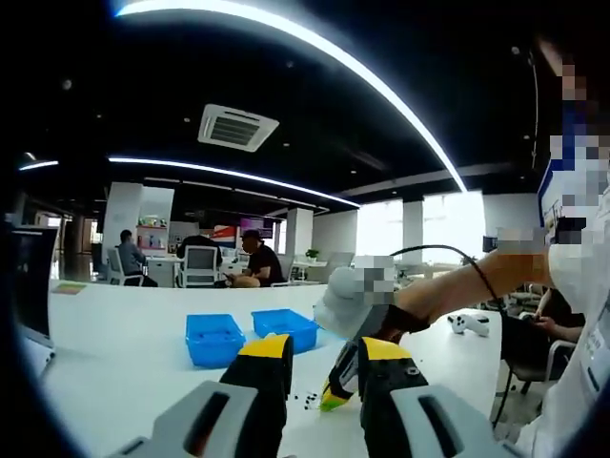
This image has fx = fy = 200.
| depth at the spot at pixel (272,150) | 10 feet. |
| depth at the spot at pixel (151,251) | 9 feet. |
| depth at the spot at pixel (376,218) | 17 feet. |
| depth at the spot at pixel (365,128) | 8 feet. |
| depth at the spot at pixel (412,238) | 15 feet. |
